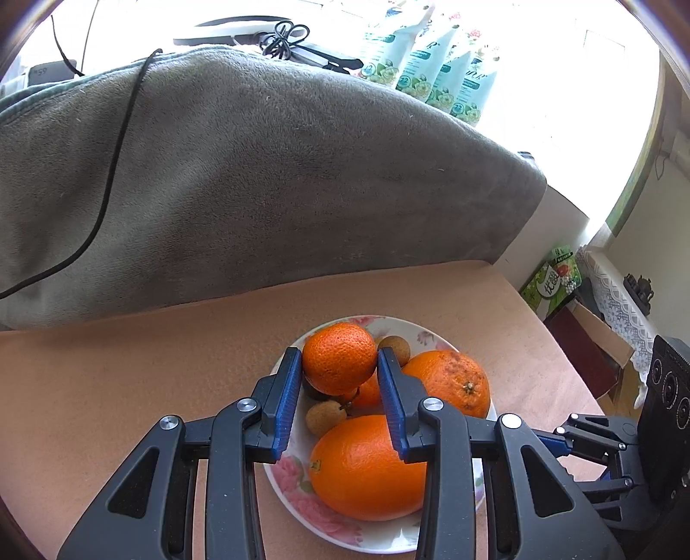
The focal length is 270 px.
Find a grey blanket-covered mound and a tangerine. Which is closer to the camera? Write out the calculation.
Grey blanket-covered mound: pixel (259, 172), depth ≈ 13.8 cm
Tangerine: pixel (339, 356), depth ≈ 11.2 cm
Comparison: 11.2 < 13.8
Answer: tangerine
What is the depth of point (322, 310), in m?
0.236
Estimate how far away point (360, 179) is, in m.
0.181
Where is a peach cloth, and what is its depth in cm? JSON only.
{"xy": [140, 354], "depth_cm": 15.8}
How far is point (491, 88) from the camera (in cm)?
31.9
